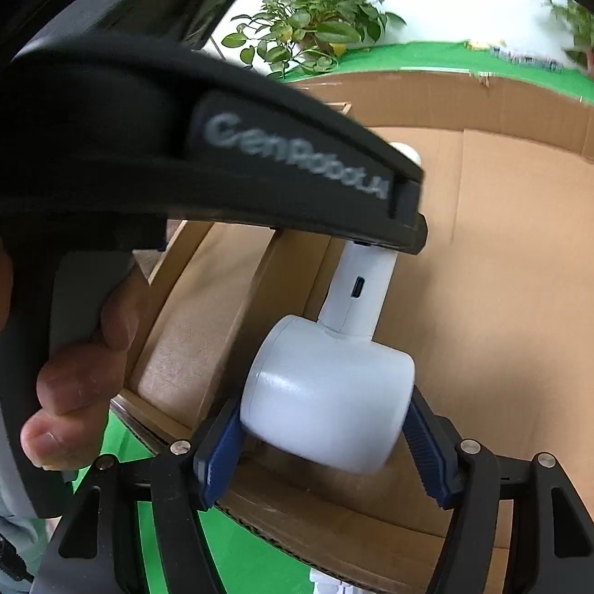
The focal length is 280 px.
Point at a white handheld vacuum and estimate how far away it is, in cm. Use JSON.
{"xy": [325, 395], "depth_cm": 10.1}
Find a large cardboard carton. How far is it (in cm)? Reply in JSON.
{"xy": [541, 312], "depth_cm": 13.6}
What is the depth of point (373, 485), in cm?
12.7
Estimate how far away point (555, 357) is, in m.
0.123
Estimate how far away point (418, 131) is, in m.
0.235
